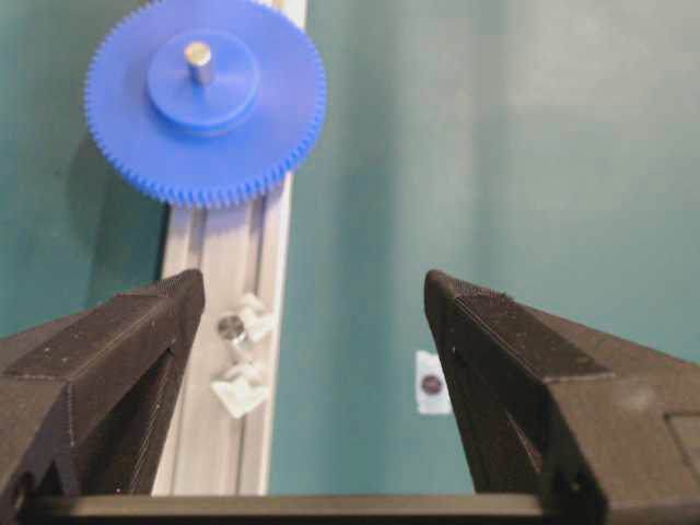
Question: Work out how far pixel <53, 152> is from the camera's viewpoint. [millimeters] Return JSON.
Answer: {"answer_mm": 385}

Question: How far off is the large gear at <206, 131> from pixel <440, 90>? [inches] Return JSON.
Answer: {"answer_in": 6.0}

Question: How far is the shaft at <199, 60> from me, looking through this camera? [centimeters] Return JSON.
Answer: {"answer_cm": 31.8}

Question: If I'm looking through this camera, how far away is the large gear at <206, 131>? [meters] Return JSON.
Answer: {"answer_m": 0.331}

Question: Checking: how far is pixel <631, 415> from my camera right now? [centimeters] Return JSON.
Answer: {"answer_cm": 9.0}

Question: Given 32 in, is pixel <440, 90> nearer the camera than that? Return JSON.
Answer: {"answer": true}

